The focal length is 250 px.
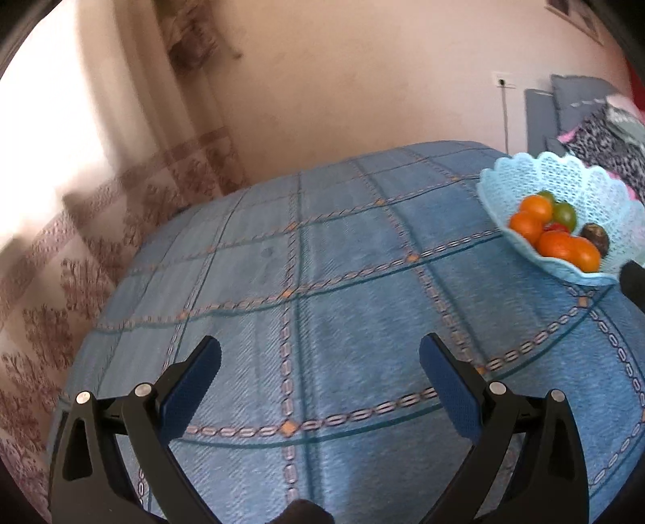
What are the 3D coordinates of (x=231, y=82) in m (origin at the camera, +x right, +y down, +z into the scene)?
(-0.414, -0.864, 0.876)

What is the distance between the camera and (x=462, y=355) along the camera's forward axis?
14.1 centimetres

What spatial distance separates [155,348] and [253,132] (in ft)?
3.66

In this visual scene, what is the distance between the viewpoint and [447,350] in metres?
0.09

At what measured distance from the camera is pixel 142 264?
0.38 meters

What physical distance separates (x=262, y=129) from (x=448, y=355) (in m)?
1.22

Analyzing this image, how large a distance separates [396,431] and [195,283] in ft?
0.91

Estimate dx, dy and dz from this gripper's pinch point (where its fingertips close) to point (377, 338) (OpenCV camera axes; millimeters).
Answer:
(43, 19, 45)

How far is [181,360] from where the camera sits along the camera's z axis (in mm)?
195

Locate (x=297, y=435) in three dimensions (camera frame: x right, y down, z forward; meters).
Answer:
(-0.014, 0.107, 0.131)

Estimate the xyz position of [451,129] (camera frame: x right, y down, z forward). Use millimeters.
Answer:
(689, -715, 1017)

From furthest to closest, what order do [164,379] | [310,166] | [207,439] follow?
[310,166] → [207,439] → [164,379]

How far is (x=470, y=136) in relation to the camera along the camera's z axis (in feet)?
3.38

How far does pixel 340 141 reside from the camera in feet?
3.55

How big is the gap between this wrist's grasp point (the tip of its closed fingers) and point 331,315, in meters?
0.07

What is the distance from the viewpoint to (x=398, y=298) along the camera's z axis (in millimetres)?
198

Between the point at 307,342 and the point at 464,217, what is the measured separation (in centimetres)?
22.3

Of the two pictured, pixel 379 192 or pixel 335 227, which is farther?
pixel 379 192

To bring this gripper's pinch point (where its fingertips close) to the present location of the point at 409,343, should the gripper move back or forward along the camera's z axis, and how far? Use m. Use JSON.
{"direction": "forward", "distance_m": 0.033}

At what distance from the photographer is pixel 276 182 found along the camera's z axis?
1.752 feet

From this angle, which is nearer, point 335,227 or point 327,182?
point 335,227

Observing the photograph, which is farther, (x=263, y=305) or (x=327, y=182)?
(x=327, y=182)

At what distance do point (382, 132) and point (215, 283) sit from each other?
1111mm

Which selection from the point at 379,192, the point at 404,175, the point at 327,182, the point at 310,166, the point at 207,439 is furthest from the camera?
the point at 310,166

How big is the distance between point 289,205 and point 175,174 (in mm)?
500

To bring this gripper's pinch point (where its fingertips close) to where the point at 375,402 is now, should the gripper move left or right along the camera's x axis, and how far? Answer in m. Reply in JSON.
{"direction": "right", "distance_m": 0.036}

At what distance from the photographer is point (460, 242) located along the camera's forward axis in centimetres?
22.5
